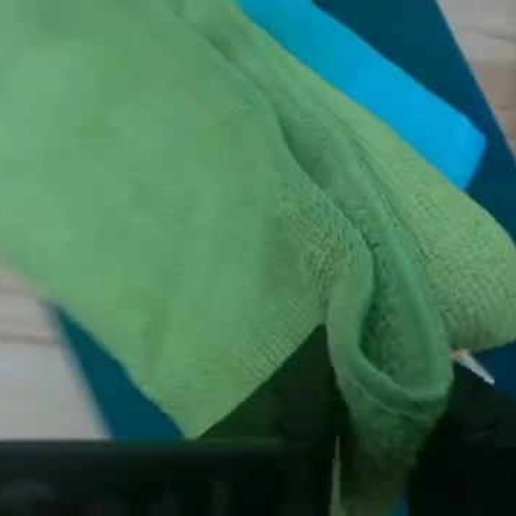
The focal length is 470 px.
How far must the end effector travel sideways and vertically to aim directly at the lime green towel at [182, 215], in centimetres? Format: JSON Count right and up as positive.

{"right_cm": -5.7, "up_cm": 1.2}

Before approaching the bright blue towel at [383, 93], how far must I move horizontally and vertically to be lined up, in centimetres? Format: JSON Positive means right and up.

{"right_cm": 1.9, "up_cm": 5.3}

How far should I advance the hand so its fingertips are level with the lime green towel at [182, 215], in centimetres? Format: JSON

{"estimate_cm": 6.5}

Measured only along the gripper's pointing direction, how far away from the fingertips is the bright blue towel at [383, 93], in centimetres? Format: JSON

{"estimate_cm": 10.7}

